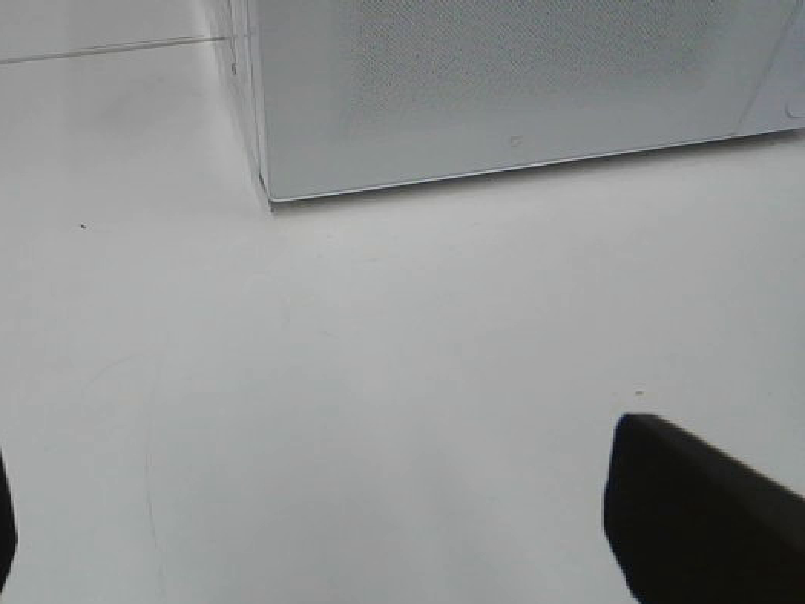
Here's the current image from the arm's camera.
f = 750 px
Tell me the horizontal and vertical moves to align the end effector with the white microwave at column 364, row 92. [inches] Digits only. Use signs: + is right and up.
1.6, 1.7

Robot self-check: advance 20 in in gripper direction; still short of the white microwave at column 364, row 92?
no

